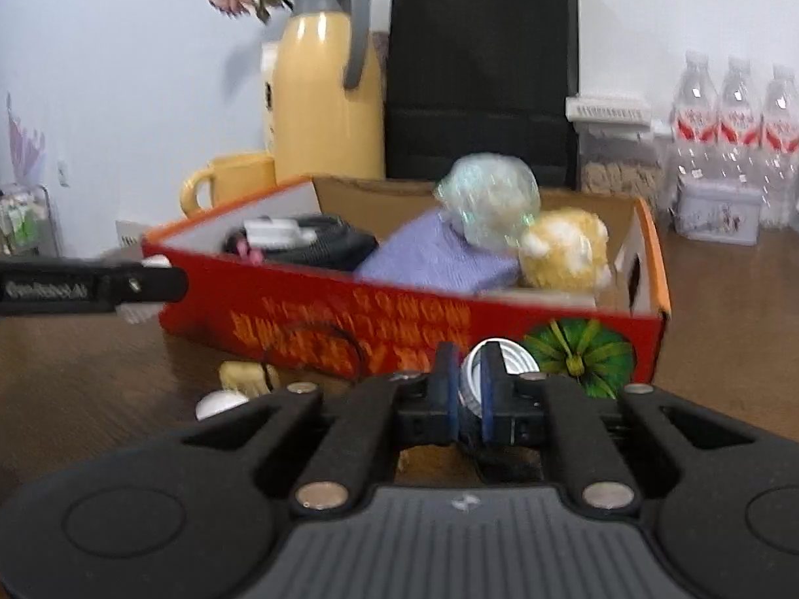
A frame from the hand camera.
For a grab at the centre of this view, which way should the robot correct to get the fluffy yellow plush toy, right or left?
right

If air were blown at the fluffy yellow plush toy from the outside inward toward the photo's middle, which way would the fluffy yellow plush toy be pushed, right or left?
left

